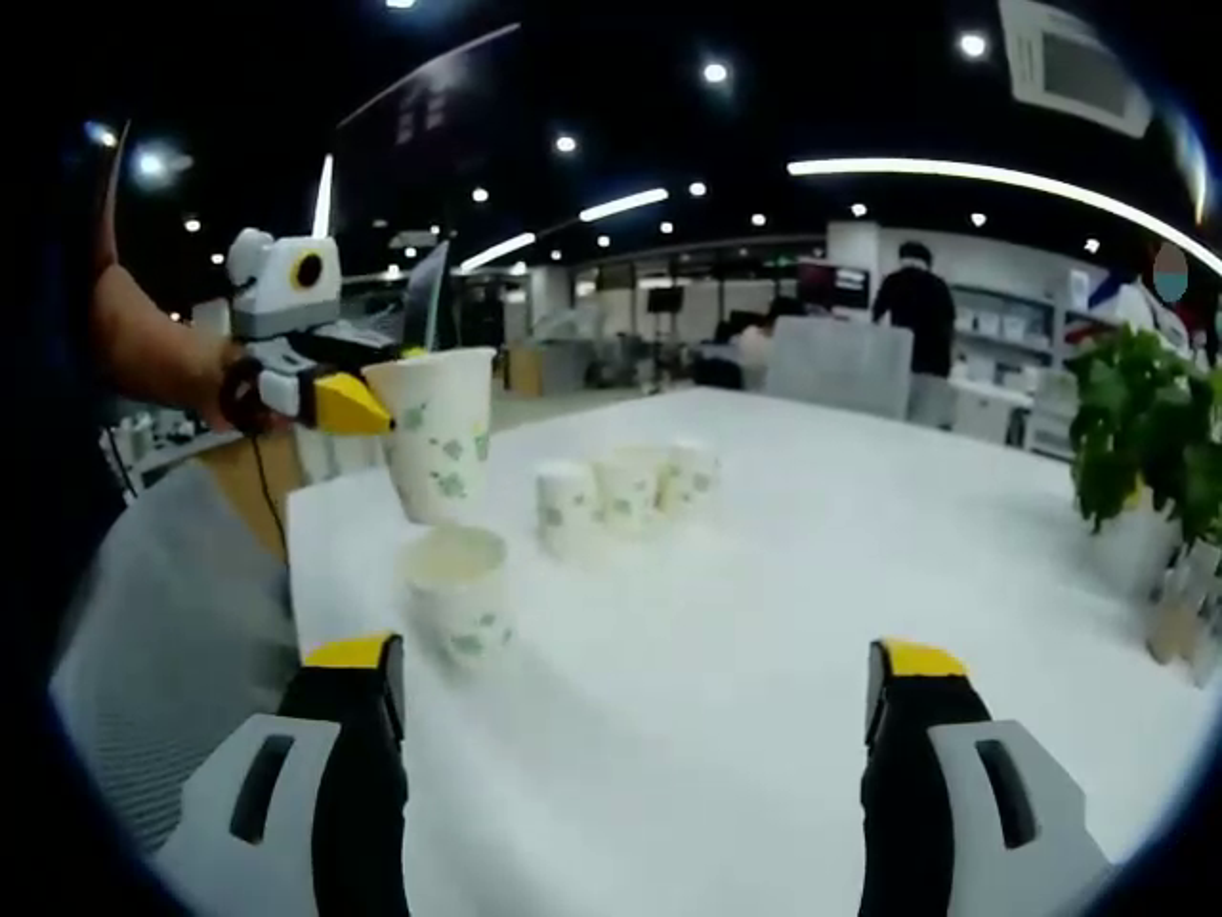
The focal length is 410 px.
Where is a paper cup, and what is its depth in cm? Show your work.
Position in the image: (569, 511)
Endpoints: (539, 511), (602, 511)
Span in the image = 602 − 539 = 63 px
True span ≈ 5.7 cm
Distance from the camera = focal length × true span / span in the image = 410 × 5.7 / 63 = 37.1 cm
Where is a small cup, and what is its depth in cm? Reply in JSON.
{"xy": [631, 472], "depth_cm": 39.0}
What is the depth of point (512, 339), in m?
5.12
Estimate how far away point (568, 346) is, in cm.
502.7
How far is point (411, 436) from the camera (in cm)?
17.0
